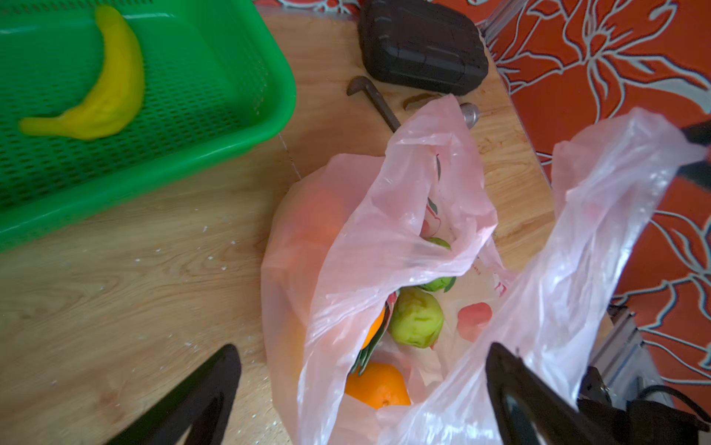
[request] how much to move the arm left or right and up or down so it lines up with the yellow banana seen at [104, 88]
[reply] 25.0 cm to the left, then 8.1 cm up.
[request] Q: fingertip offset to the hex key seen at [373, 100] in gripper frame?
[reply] 2.7 cm to the right, then 5.9 cm up, then 39.7 cm forward.
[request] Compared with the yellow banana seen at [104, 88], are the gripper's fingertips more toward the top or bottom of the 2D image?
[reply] Bottom.
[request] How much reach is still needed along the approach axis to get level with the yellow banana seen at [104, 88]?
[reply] ~21.2 cm.
